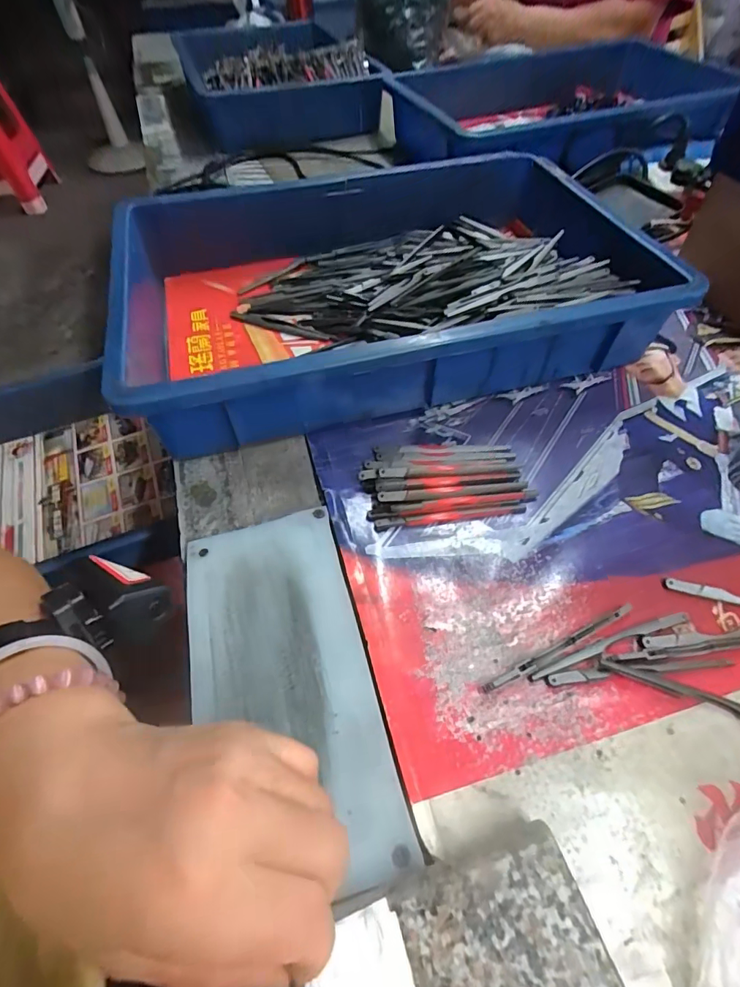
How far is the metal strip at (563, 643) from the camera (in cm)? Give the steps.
Endpoints: (483, 693), (630, 608)
Physical span ≈ 9.5 cm
Apparent span = √((630 - 483)² + (693 - 608)²) = 170 px
Focal length ≈ 470 px
Distance = focal length × physical span / apparent span = 470 × 9.5 / 170 = 26.3 cm
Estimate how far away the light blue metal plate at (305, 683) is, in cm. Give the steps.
Endpoints: (235, 530), (340, 907)
Physical span ≈ 21.2 cm
Apparent span = √((340 - 235)² + (907 - 530)²) = 391 px
Distance = focal length × physical span / apparent span = 470 × 21.2 / 391 = 25.5 cm
